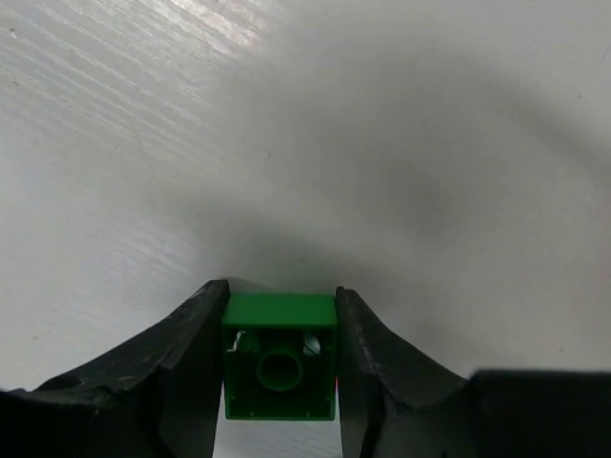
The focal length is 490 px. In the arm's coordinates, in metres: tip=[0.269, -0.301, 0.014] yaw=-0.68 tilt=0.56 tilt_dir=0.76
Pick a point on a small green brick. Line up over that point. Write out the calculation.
Small green brick: at (279, 369)
Going straight down, the gripper lands at: (280, 296)
Gap right in the image ≈ -0.001 m
Gap up in the image ≈ -0.011 m
Image right, in the arm's axes = (cos(yaw), sin(yaw)) = (cos(-0.68), sin(-0.68)) = (0.778, -0.629)
Image up, in the arm's axes = (-sin(yaw), cos(yaw)) = (0.629, 0.778)
Move = gap right · image right + gap up · image up = -0.001 · (0.778, -0.629) + (-0.011) · (0.629, 0.778) = (-0.008, -0.008) m
New position = tip + move = (0.269, -0.301) + (-0.008, -0.008) = (0.261, -0.309) m
Distance to move = √((-0.008)² + (-0.008)²) = 0.011 m
Lined up already (within 0.02 m)? 0.011 < 0.02, so yes
